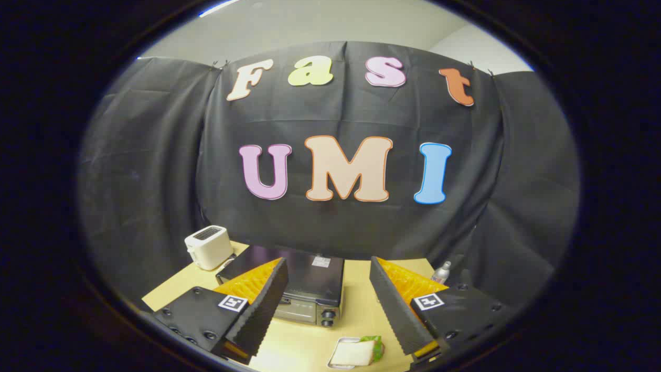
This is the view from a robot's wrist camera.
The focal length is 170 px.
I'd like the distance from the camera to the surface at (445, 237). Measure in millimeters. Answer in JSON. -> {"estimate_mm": 686}
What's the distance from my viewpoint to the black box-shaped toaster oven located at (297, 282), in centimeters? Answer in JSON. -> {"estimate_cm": 36.1}
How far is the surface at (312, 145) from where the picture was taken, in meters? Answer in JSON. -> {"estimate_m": 0.693}
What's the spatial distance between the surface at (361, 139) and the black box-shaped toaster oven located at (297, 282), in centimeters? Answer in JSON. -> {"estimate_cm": 61.6}
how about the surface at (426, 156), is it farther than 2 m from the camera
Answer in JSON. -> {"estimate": false}
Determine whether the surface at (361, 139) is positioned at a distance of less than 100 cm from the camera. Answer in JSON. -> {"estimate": true}
